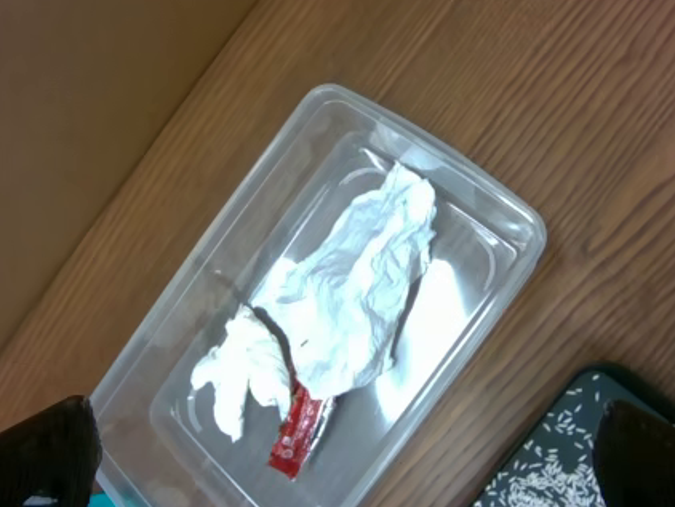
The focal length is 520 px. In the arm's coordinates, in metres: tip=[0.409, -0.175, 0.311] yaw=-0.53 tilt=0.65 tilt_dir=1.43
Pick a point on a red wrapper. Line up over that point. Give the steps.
Red wrapper: at (301, 431)
Spot straight below the gripper: (460, 347)
Error right in the picture ≈ -0.116 m
Error up in the picture ≈ -0.062 m
Picture right, in the arm's axes = (cos(yaw), sin(yaw)) = (cos(-0.53), sin(-0.53)) = (0.863, -0.506)
Picture up, in the arm's axes = (-sin(yaw), cos(yaw)) = (0.506, 0.863)
Move = error right × picture right + error up × picture up = -0.116 × (0.863, -0.506) + (-0.062) × (0.506, 0.863) = (-0.131, 0.005) m
Goal = tip + move = (0.409, -0.175) + (-0.131, 0.005) = (0.278, -0.170) m
Distance to move = √((-0.131)² + 0.005²) = 0.131 m
Already lined up (within 0.02 m)? 0.131 ≥ 0.02, so no
